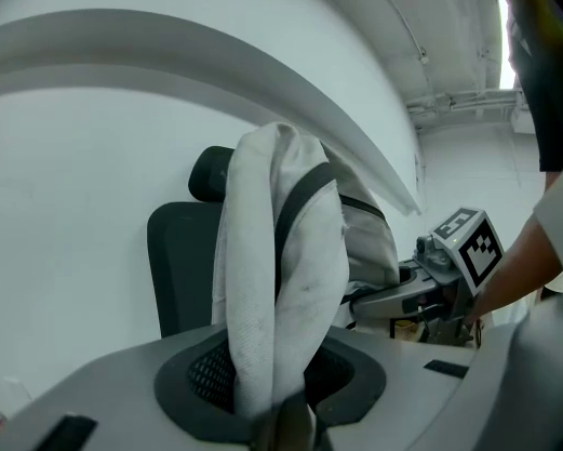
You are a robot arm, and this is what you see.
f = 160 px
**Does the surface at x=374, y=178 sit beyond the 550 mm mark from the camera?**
Yes

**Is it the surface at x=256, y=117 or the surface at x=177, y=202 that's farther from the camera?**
The surface at x=256, y=117

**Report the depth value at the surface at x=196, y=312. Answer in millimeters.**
332 mm

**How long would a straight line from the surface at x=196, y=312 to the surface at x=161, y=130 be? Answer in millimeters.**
484 mm

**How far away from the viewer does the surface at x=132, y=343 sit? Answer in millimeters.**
263 mm

